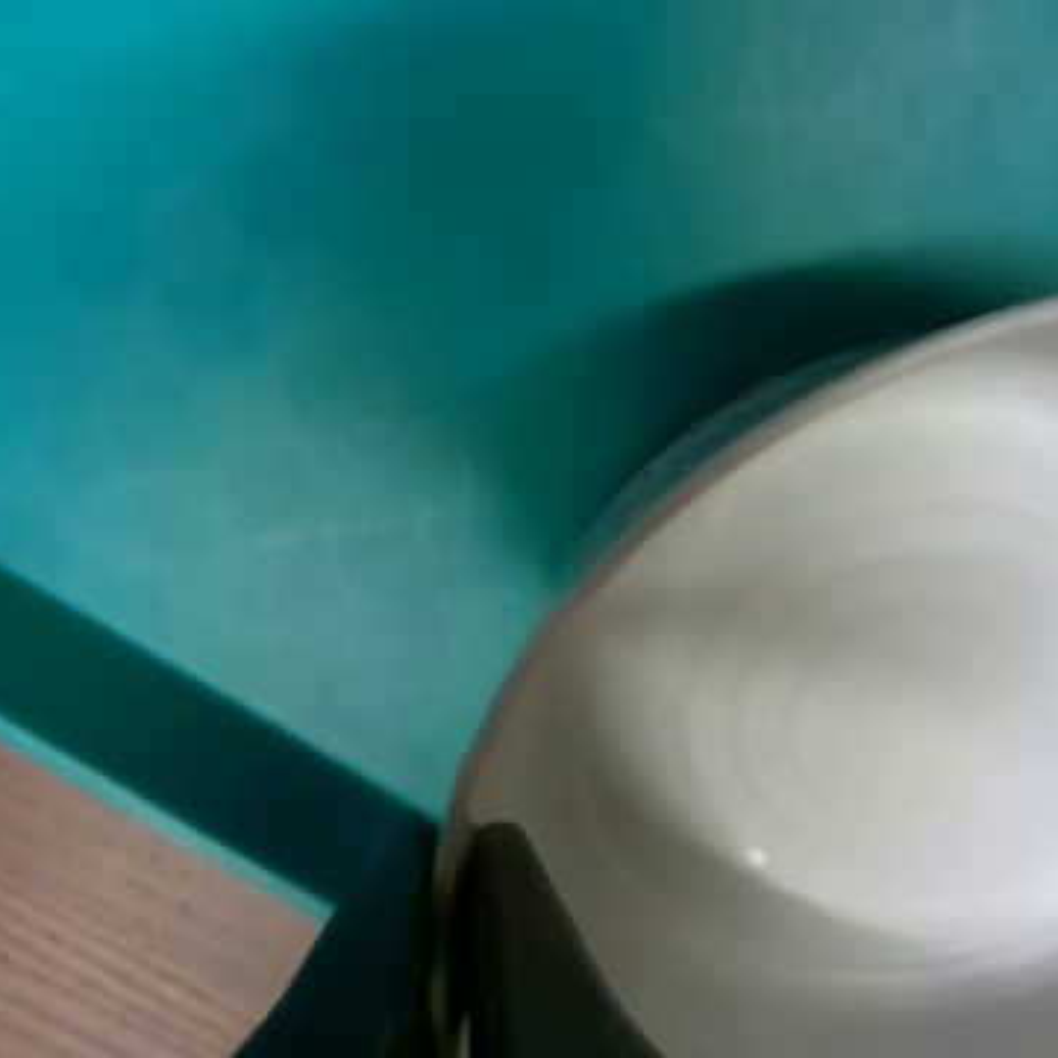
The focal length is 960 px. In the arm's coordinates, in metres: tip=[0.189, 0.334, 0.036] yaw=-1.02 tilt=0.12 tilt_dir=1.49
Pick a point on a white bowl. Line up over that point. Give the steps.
White bowl: pixel (927, 677)
Spot straight below the gripper: (477, 672)
Gap right in the image ≈ 0.055 m
Gap up in the image ≈ 0.009 m
Image right, in the arm's axes = (cos(yaw), sin(yaw)) = (cos(-1.02), sin(-1.02)) = (0.523, -0.852)
Image up, in the arm's axes = (-sin(yaw), cos(yaw)) = (0.852, 0.523)
Move = gap right × image right + gap up × image up = 0.055 × (0.523, -0.852) + 0.009 × (0.852, 0.523) = (0.036, -0.042) m
Goal = tip + move = (0.189, 0.334) + (0.036, -0.042) = (0.225, 0.292) m
Distance to move = √(0.036² + (-0.042)²) = 0.055 m
Lined up before moving (within 0.02 m)? 0.055 ≥ 0.02, so no
